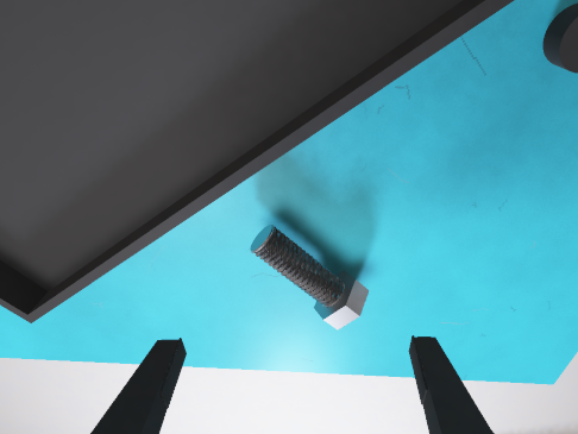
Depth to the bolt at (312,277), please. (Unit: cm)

16.8 centimeters

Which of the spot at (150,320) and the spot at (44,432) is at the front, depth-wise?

the spot at (150,320)

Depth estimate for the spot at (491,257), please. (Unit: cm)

17.6 centimeters

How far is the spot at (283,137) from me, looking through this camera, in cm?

13.4 centimeters

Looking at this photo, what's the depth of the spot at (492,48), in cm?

12.7 centimeters

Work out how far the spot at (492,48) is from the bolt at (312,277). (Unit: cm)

11.5 centimeters

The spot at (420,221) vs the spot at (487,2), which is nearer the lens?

the spot at (487,2)

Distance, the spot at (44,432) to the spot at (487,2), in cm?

275.9 centimeters

